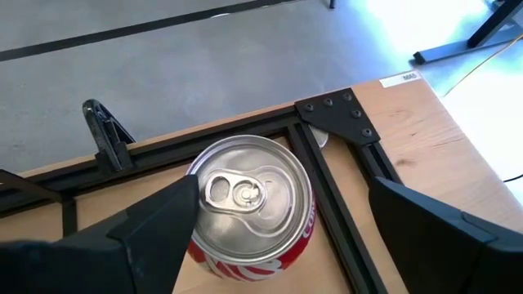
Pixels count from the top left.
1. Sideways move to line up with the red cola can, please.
left: 0.5 inches
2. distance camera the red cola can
4.1 inches
